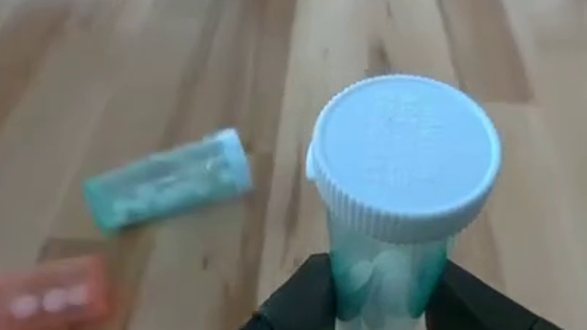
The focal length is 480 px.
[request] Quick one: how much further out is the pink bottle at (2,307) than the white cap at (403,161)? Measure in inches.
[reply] 4.1 in
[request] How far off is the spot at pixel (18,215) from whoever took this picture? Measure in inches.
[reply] 8.2 in
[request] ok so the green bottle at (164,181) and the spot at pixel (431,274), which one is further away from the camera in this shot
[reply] the green bottle at (164,181)
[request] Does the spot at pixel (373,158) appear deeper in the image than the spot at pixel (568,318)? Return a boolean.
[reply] false
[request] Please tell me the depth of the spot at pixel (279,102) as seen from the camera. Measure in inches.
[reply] 9.7 in
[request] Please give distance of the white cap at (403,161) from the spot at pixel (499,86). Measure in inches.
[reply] 8.4 in
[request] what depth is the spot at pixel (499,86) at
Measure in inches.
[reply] 9.8 in
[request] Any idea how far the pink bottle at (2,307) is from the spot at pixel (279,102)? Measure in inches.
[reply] 5.7 in
